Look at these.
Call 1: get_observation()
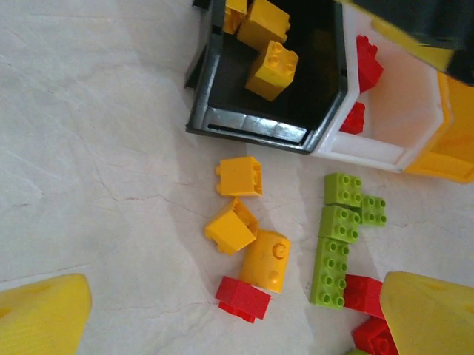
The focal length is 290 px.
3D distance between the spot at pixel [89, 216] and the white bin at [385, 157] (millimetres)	283
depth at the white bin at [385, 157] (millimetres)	300
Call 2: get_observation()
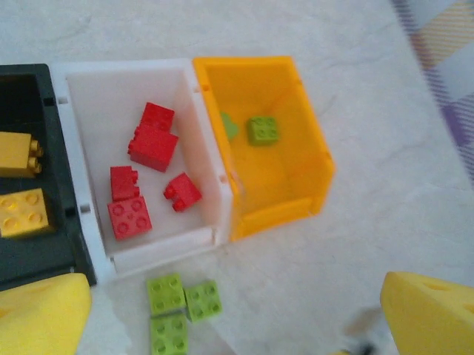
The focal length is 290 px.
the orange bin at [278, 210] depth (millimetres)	304
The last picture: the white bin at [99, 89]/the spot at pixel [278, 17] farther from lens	spot at pixel [278, 17]
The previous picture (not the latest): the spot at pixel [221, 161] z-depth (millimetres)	252
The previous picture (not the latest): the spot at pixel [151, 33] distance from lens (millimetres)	264
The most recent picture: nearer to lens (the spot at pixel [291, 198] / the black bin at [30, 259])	black bin at [30, 259]
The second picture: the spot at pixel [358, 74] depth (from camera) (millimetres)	484
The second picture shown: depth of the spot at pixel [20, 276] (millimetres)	247
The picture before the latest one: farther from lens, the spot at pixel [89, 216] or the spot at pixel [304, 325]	spot at pixel [304, 325]
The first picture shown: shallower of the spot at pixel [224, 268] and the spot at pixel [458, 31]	spot at pixel [458, 31]
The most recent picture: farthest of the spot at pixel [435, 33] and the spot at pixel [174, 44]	spot at pixel [435, 33]
